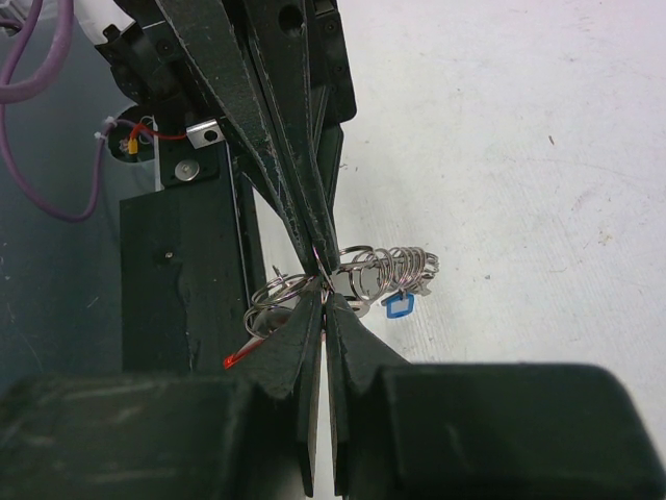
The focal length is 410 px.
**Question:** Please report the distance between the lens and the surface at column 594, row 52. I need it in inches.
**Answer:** approximately 19.8 inches

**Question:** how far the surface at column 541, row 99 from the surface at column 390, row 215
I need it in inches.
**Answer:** approximately 9.3 inches

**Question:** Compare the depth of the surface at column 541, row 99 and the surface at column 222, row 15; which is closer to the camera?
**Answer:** the surface at column 222, row 15

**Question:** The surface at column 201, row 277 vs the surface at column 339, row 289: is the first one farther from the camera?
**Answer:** yes

